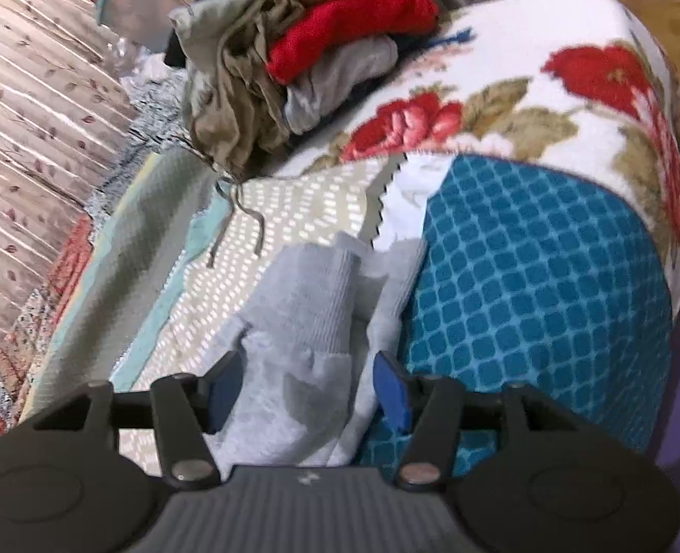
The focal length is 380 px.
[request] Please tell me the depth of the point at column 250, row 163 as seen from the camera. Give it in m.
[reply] 0.419 m
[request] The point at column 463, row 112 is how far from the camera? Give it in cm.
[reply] 24.2 cm
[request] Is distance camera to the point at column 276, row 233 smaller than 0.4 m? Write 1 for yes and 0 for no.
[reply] 1
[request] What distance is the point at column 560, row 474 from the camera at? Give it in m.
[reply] 0.051 m
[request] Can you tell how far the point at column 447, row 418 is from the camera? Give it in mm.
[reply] 75 mm
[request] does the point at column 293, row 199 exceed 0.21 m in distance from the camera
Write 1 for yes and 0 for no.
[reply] 1
